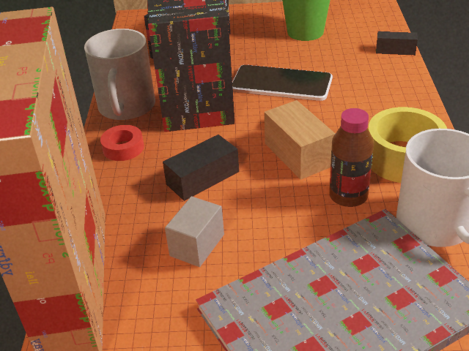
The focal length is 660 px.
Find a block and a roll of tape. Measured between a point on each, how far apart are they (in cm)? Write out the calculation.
Block: pixel (298, 139), depth ≈ 80.2 cm
Roll of tape: pixel (124, 148), depth ≈ 86.1 cm
Offset across the image ≈ 22.3 cm
Depth offset = 86.1 - 80.2 = 5.9 cm
Distance = √(offset across the image² + depth offset²) = √(22.3² + 5.9²) = 23.1 cm
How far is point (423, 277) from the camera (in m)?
0.673
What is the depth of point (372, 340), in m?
0.618
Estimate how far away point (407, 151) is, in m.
0.700
